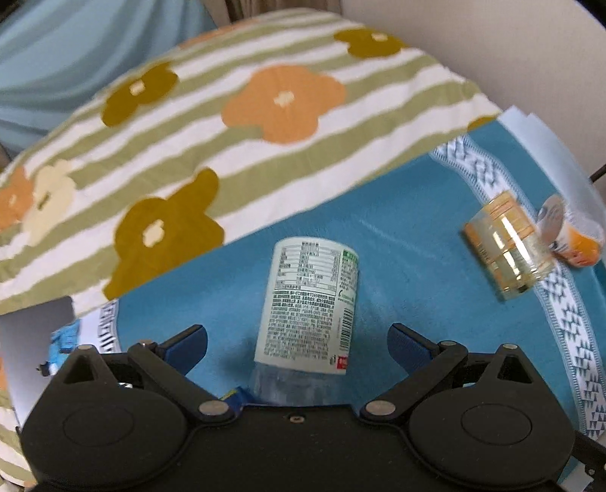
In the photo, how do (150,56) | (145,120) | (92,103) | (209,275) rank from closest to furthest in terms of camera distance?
(209,275) → (145,120) → (92,103) → (150,56)

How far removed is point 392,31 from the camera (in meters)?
0.746

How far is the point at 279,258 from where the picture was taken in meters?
0.186

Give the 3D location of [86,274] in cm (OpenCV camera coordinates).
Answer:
(-44.8, 2.4, 47.7)

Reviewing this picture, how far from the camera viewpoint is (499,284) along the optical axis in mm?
200

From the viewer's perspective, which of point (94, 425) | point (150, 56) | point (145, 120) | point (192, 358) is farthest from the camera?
point (150, 56)

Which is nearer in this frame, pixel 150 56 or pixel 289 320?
pixel 289 320

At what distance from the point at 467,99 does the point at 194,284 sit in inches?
25.26

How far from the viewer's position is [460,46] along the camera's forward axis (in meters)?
0.563

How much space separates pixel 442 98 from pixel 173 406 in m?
0.660

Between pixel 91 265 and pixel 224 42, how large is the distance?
2.477 feet

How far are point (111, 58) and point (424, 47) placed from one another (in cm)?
123.9

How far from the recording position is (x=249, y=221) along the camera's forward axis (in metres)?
0.474

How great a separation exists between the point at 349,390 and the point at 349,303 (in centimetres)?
7.7

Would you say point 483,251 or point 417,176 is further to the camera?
point 417,176

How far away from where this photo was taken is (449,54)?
62.5 cm

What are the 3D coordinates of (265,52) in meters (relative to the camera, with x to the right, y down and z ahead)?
(-0.092, -0.601, 0.639)

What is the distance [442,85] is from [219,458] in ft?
2.355

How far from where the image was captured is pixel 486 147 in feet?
0.897

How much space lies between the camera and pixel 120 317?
0.240 m

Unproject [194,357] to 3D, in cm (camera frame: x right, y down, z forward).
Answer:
(-4.9, 4.5, 12.4)

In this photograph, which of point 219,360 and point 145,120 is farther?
point 145,120

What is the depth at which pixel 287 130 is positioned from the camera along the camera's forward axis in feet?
1.773
